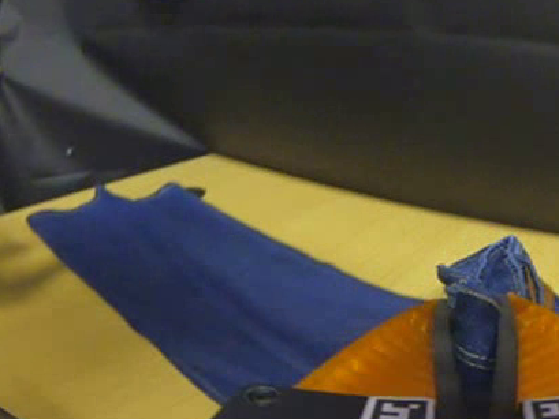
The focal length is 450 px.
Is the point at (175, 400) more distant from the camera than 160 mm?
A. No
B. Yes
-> B
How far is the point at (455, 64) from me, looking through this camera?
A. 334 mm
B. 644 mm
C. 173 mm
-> A
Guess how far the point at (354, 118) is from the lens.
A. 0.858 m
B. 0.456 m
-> B
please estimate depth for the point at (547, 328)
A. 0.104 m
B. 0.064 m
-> A
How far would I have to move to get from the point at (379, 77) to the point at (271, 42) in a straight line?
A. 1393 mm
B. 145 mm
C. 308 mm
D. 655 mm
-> B
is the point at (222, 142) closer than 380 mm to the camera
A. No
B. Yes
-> A
